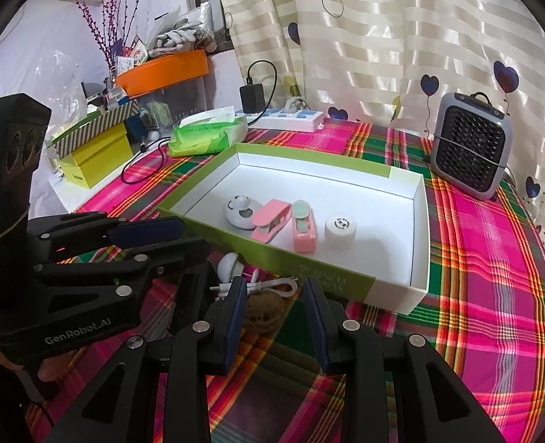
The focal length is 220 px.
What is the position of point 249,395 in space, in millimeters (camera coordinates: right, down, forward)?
(-15, 108, 107)

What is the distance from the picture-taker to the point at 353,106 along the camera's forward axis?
1.392ft

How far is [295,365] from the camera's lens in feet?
0.40

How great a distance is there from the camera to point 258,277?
0.17m

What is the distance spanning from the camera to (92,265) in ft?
0.27

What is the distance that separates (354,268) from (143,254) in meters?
0.15

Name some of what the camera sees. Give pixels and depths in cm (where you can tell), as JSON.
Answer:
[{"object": "white cable", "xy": [274, 285]}, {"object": "brown twine ball", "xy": [265, 310], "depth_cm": 12.7}]

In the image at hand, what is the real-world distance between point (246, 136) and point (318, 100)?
195 millimetres

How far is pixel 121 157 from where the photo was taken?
16.78 inches

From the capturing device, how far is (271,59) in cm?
41.5

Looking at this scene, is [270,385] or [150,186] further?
[150,186]

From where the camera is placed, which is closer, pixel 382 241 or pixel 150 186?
pixel 382 241

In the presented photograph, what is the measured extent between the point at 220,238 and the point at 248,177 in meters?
0.13

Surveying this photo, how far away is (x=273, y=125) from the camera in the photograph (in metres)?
0.43

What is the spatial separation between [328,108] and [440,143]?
28.9 cm

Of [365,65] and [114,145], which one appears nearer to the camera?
[365,65]

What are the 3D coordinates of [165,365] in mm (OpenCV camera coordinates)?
(-39, 52, 62)

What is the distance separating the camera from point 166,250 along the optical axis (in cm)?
11.7
